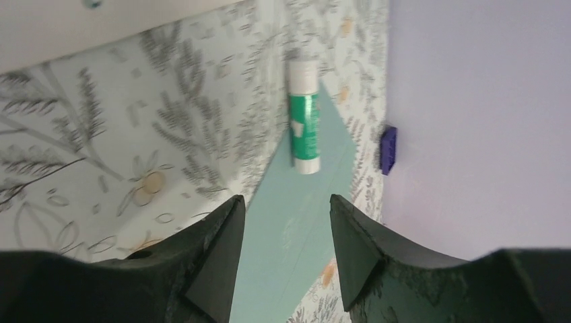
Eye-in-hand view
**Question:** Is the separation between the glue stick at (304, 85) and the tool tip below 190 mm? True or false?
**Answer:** true

